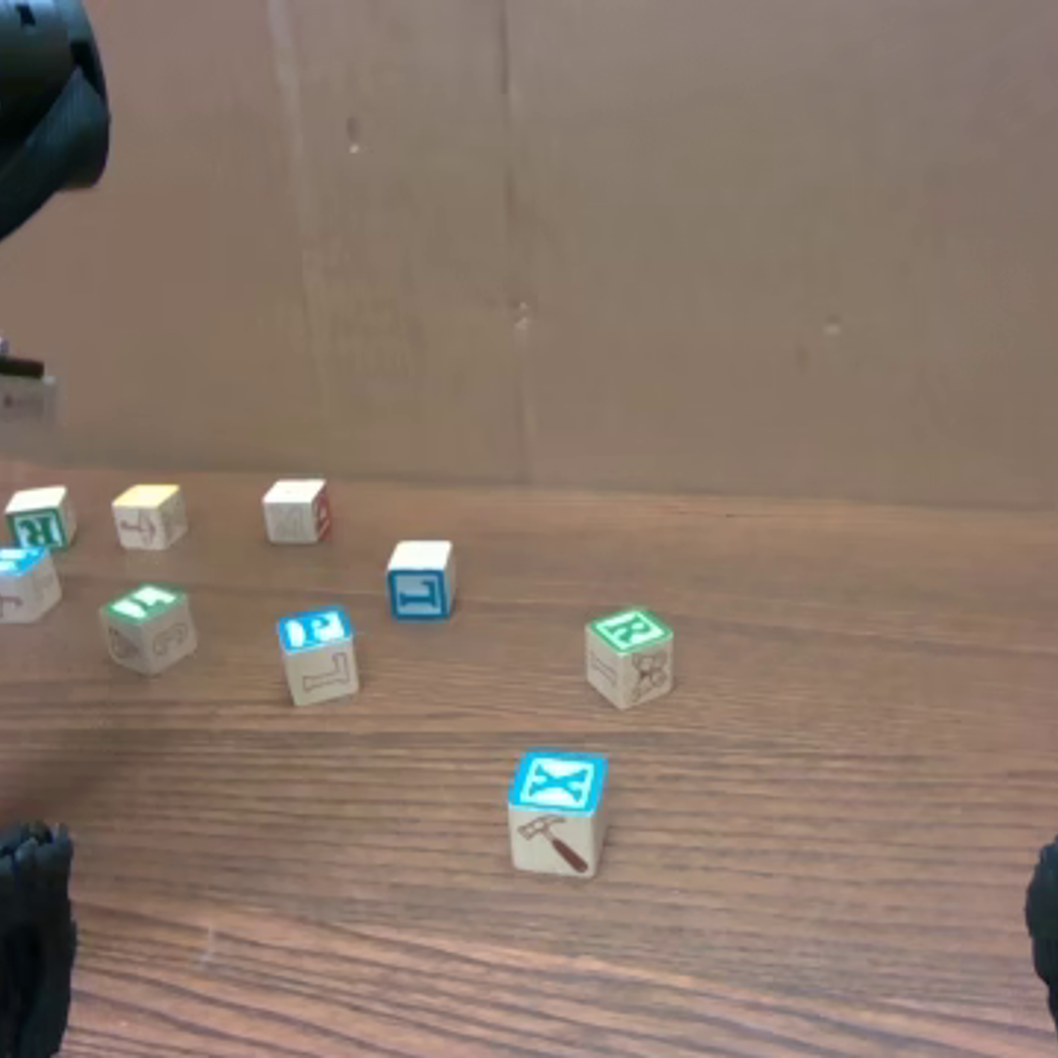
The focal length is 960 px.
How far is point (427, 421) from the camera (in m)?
0.649
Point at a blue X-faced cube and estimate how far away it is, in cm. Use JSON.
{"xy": [424, 556], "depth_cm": 49.3}
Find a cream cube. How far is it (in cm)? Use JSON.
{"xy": [151, 633], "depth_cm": 45.2}
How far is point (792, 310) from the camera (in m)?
0.570
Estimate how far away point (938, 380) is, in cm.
57.1
